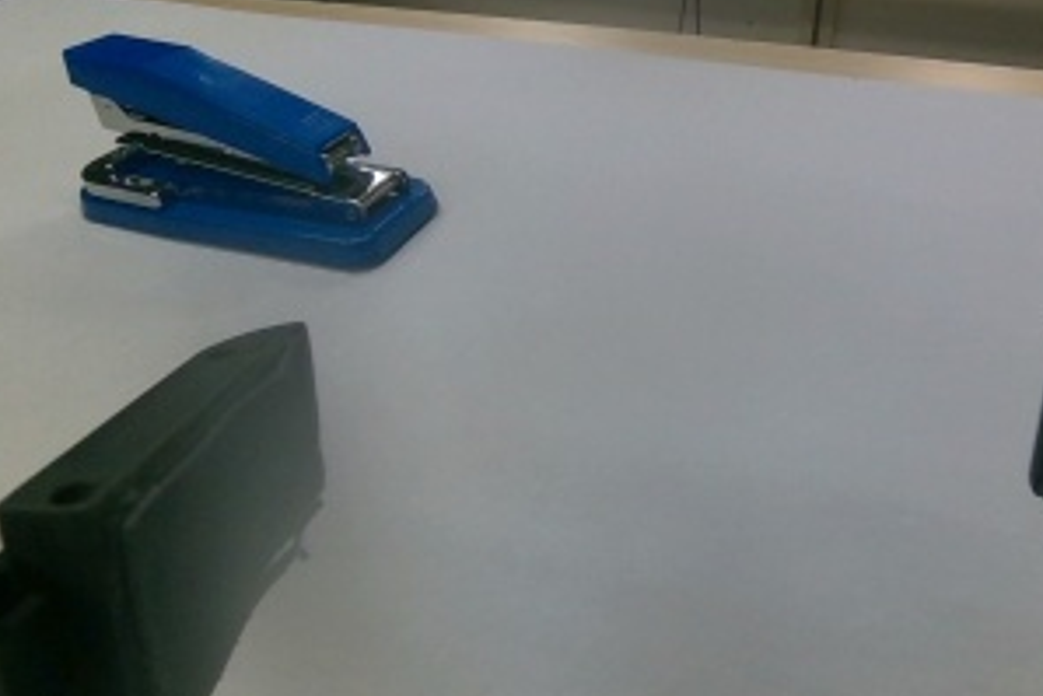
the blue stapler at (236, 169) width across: 0.058 meters
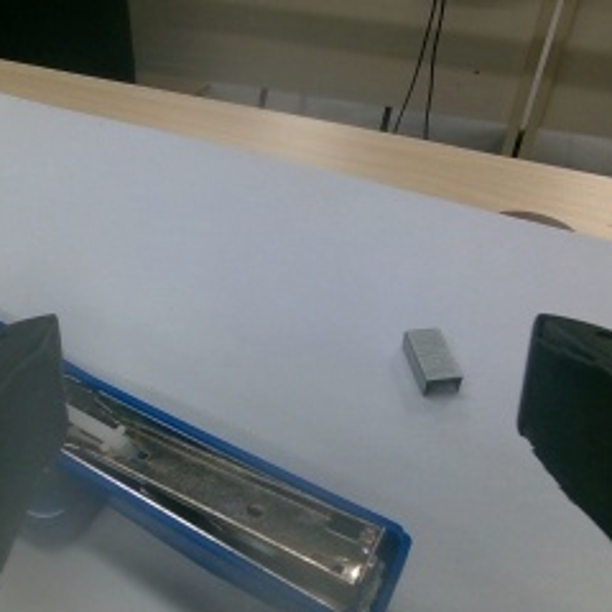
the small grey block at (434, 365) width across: 0.014 meters
